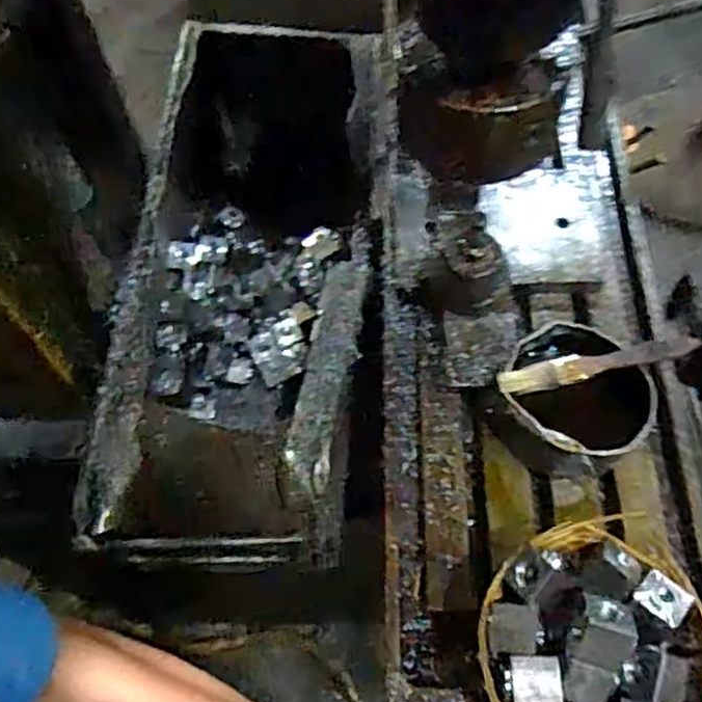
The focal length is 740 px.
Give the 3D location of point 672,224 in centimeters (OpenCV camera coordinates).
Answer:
(81.0, -31.8, 183.5)

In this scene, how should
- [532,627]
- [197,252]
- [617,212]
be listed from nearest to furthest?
1. [532,627]
2. [617,212]
3. [197,252]

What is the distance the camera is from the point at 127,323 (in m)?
0.627

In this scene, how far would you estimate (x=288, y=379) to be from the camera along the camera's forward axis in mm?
776

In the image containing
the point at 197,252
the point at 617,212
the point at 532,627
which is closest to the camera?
the point at 532,627

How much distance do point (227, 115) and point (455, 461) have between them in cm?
60.9

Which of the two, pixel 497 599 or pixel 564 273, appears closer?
pixel 497 599

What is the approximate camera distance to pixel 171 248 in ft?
2.470

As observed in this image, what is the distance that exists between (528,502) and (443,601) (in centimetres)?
9.9

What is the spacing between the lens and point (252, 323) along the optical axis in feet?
2.599

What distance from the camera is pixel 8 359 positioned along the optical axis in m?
0.722

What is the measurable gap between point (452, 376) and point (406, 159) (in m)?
0.274

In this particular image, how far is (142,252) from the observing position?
2.132 ft

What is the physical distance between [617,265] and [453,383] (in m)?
0.213

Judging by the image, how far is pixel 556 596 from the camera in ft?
1.456

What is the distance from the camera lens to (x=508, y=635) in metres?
0.438

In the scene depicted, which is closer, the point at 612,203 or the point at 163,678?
the point at 163,678

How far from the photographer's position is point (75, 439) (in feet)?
2.543

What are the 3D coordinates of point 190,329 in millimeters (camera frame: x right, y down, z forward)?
(-163, -22, 753)

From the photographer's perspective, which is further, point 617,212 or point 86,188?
point 617,212

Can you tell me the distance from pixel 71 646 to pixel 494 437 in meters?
0.335

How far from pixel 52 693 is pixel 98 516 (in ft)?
0.620

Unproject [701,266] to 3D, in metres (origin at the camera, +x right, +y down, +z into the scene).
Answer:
(0.850, -0.205, 1.765)
